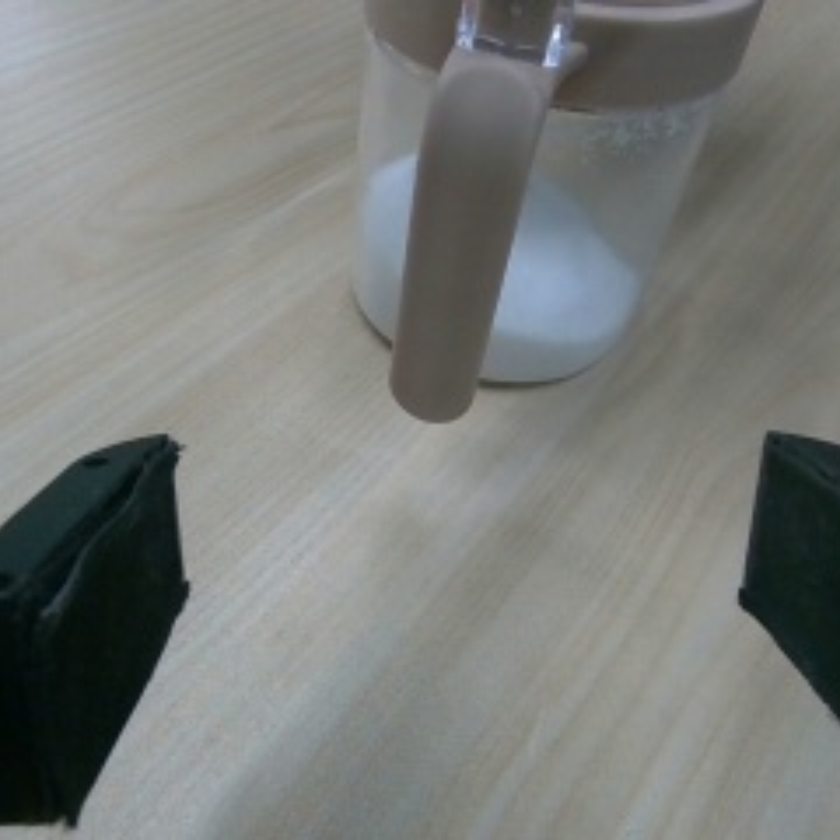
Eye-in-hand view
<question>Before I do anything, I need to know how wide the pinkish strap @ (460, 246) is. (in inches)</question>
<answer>0.7 inches</answer>
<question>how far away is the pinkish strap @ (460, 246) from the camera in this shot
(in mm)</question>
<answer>127 millimeters</answer>
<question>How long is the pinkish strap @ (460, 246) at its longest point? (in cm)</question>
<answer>6.6 centimeters</answer>
